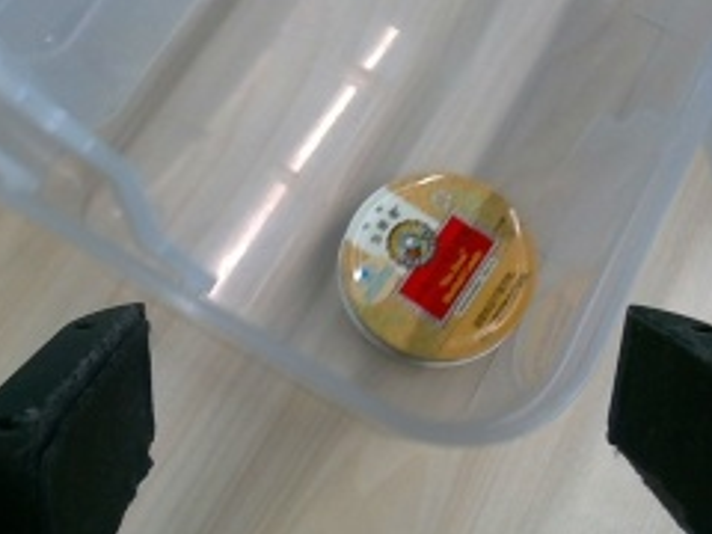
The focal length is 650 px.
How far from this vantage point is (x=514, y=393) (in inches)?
9.61

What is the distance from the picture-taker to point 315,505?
22.9cm

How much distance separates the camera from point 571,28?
294 millimetres

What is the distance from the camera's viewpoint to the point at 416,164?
0.271 meters

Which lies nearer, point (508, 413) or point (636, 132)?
point (508, 413)

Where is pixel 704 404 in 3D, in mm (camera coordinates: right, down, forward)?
(44, 17, 82)

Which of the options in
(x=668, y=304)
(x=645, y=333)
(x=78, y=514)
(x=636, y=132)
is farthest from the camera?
(x=636, y=132)

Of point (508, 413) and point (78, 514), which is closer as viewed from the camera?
point (78, 514)

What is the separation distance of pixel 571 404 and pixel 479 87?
0.452 feet

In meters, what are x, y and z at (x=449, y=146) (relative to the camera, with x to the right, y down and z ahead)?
(0.038, -0.050, 0.274)

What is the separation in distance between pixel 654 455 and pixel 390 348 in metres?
0.137

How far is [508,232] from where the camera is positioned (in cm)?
23.6

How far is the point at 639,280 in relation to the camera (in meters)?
0.261

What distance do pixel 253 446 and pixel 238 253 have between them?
76mm

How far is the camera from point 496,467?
236 mm

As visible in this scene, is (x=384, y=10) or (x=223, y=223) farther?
(x=384, y=10)

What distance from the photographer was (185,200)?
0.865ft

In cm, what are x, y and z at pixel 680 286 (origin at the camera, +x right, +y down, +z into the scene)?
(12.8, 0.8, 25.9)

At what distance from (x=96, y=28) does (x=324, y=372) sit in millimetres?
185

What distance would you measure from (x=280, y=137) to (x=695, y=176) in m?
0.173

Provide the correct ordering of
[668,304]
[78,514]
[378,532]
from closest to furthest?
[78,514] < [378,532] < [668,304]

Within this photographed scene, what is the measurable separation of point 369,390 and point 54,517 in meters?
0.182

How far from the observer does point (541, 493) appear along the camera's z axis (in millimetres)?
233
